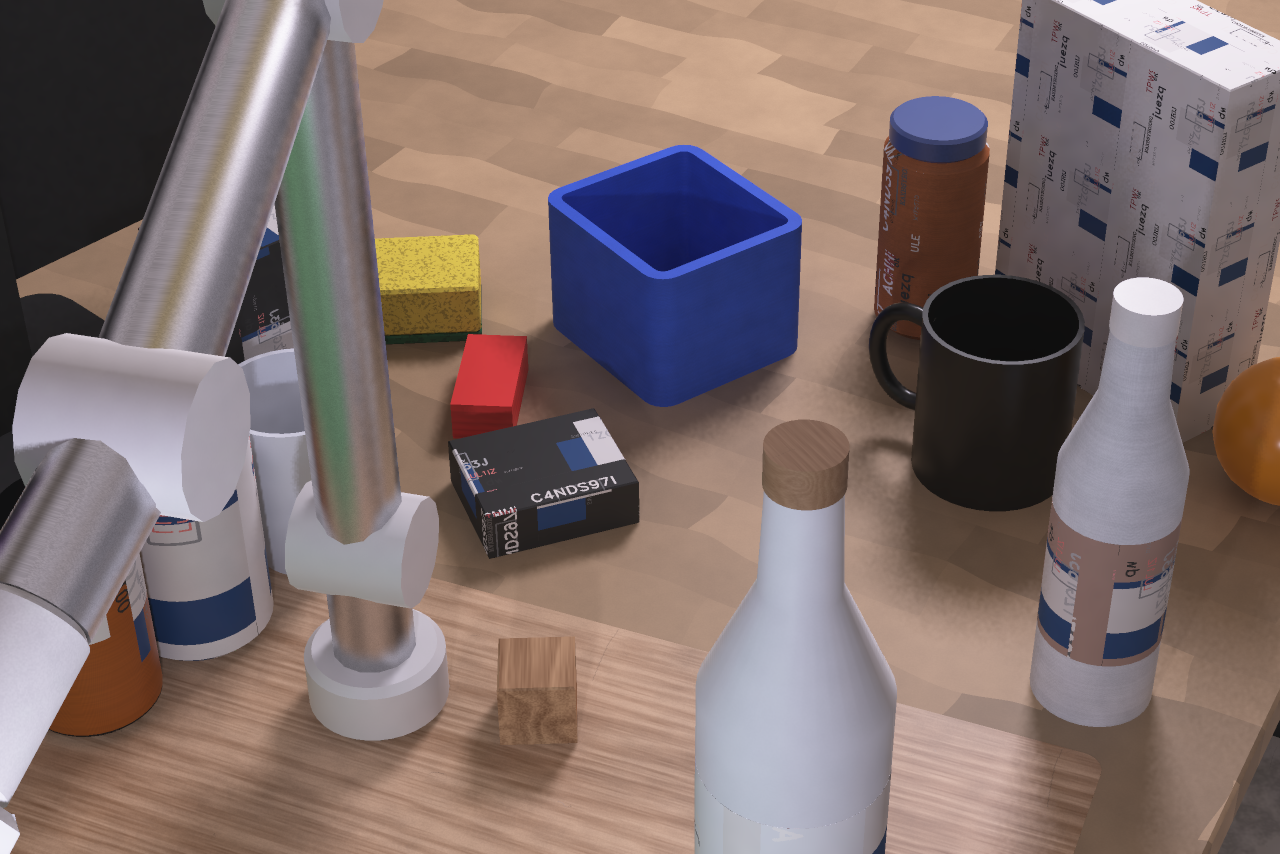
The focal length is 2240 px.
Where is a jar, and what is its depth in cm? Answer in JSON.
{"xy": [930, 201], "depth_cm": 129.3}
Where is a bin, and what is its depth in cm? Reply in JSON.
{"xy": [689, 304], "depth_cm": 127.1}
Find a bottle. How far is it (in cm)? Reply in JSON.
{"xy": [1114, 523], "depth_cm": 101.5}
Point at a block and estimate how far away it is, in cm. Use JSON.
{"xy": [489, 384], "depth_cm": 128.4}
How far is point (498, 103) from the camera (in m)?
1.602
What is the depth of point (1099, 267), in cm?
126.3
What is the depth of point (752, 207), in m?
1.330
